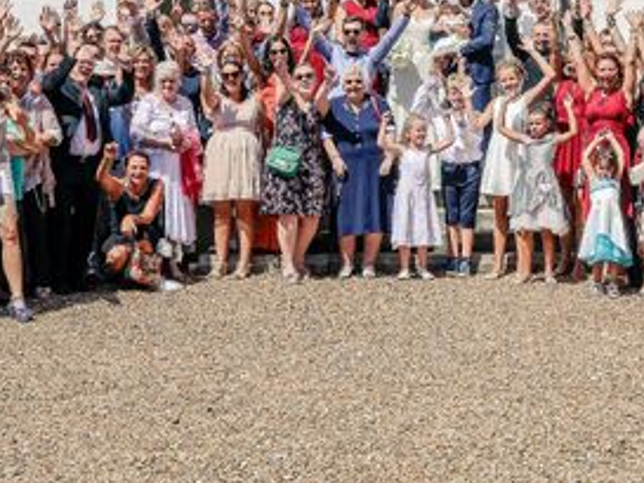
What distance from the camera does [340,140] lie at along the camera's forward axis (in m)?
10.7

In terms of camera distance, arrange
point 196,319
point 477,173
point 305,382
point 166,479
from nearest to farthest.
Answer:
1. point 166,479
2. point 305,382
3. point 196,319
4. point 477,173

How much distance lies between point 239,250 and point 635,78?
11.2 feet

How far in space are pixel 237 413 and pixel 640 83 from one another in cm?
454

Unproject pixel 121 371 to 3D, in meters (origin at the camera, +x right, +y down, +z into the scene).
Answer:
(-1.08, 0.70, 7.85)

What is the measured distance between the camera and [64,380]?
766cm

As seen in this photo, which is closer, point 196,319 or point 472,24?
point 196,319

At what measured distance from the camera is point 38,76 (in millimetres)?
9890

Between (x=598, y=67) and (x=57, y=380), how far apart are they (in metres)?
4.67

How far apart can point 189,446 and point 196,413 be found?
568mm

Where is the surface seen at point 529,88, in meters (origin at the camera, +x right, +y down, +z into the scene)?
(1.69, -1.25, 11.34)

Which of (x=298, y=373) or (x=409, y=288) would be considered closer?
(x=298, y=373)

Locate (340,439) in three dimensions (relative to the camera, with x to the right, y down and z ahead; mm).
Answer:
(89, 883, 6390)

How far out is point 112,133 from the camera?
10.4 meters

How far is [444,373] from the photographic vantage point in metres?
7.60

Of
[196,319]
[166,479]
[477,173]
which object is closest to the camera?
[166,479]

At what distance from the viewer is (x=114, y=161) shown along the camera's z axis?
34.0 ft

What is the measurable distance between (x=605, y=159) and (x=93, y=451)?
4981 mm

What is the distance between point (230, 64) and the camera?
417 inches

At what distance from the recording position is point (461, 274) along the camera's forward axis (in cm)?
1077

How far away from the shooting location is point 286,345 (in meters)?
8.42

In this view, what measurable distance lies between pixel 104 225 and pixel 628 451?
537cm

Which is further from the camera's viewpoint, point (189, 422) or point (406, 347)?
point (406, 347)
